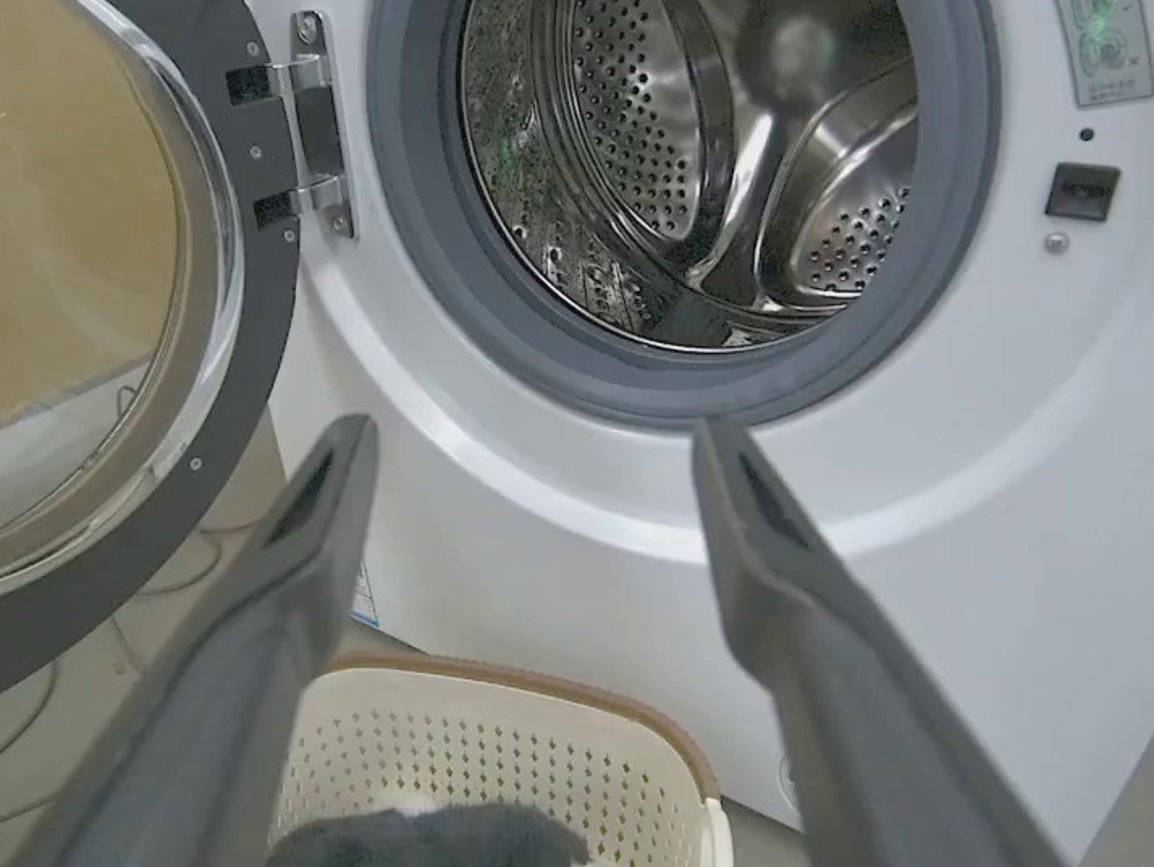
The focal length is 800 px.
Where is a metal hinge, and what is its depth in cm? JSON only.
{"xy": [304, 80], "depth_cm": 48.0}
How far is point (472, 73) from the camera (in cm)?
50.4
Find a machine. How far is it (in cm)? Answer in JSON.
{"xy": [542, 136], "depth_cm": 78.7}
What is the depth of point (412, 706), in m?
0.551
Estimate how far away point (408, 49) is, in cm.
45.5
